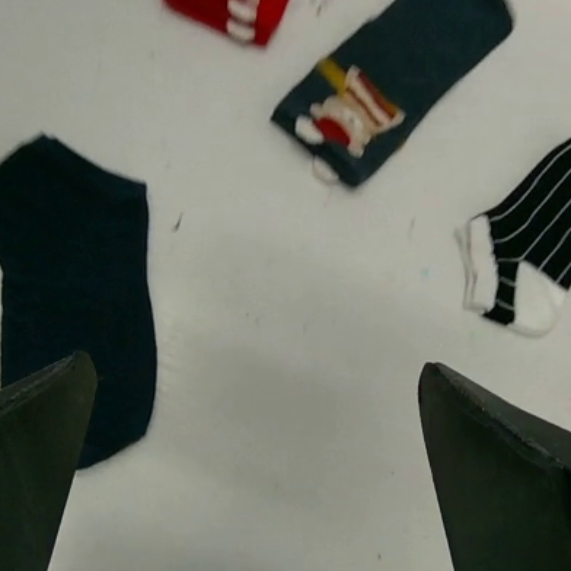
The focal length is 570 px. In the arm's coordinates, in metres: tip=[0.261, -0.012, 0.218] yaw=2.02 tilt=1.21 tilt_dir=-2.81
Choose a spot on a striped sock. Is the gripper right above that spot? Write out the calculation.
Striped sock: at (528, 249)
Where the gripper would land: (163, 433)
Error right in the image ≈ 0.252 m
Error up in the image ≈ 0.141 m
Image right, in the arm's axes = (cos(yaw), sin(yaw)) = (cos(2.02), sin(2.02)) = (-0.434, 0.901)
Image up, in the arm's axes = (-sin(yaw), cos(yaw)) = (-0.901, -0.434)
Move = error right × image right + error up × image up = 0.252 × (-0.434, 0.901) + 0.141 × (-0.901, -0.434) = (-0.236, 0.166) m
Goal = tip + move = (0.261, -0.012) + (-0.236, 0.166) = (0.025, 0.154) m
Length of the move = √((-0.236)² + 0.166²) = 0.289 m
Lined up (within 0.02 m)? 0.289 ≥ 0.02, so no
